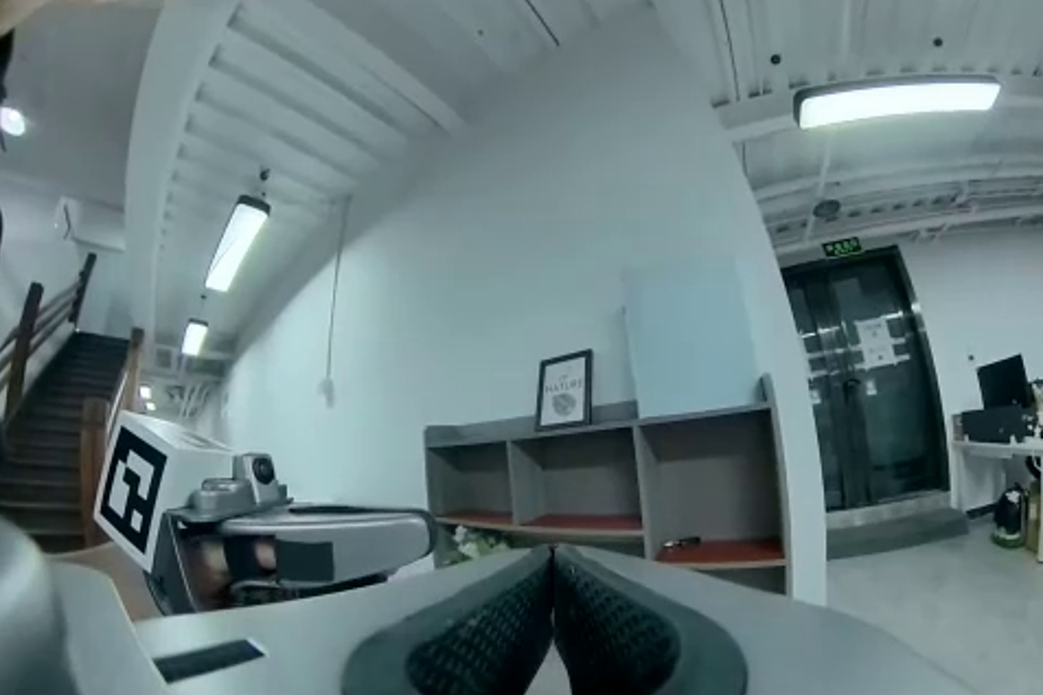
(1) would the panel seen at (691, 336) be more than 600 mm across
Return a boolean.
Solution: False
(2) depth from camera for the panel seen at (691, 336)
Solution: Close to 62.6 cm.
